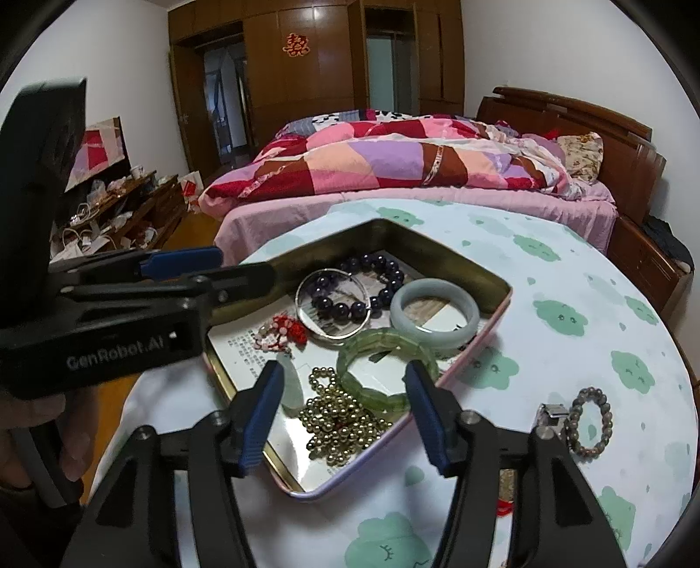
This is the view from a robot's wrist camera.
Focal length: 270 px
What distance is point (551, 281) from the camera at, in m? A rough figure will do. 0.23 m.
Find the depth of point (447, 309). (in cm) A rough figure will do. 22 cm.
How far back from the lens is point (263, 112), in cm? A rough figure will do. 249 cm.
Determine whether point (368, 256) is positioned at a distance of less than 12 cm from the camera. No.
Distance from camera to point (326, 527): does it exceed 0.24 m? No.
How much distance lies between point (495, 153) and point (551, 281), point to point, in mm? 1028 mm.
